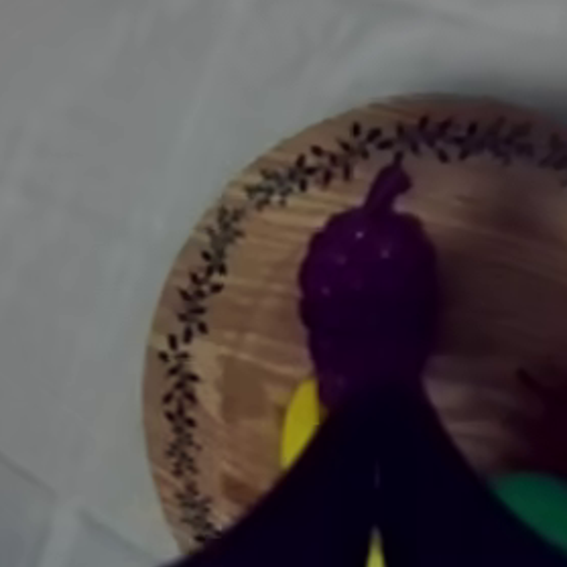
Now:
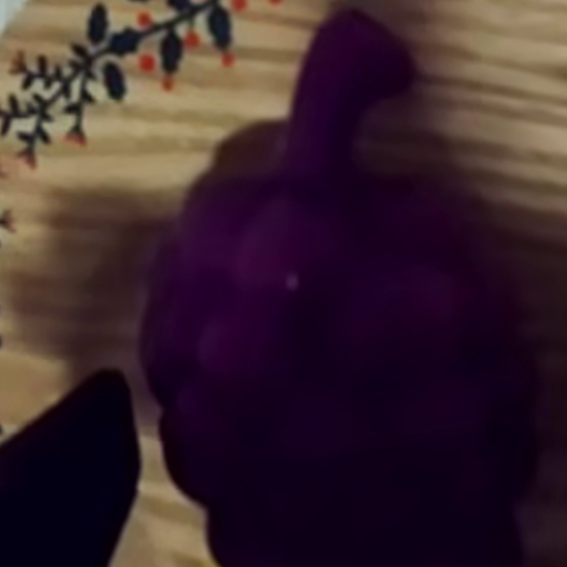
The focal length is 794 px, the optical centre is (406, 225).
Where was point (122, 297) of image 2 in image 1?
[286, 271]
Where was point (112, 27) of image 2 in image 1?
[306, 164]
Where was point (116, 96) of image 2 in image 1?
[303, 190]
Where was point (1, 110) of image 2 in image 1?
[249, 188]
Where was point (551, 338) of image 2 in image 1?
[452, 301]
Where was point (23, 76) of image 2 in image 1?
[264, 176]
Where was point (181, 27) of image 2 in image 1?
[333, 168]
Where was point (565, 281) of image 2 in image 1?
[459, 278]
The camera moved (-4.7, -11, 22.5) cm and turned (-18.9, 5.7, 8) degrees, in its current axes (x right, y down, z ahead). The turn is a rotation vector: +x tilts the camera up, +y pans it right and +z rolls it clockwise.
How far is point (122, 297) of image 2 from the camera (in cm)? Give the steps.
Same point in image 1: (286, 271)
Lens distortion: too large to triangulate
Estimated depth ≈ 15.6 cm
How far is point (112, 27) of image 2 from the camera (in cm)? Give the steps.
Same point in image 1: (306, 164)
Lens distortion: too large to triangulate
Estimated depth ≈ 14.0 cm
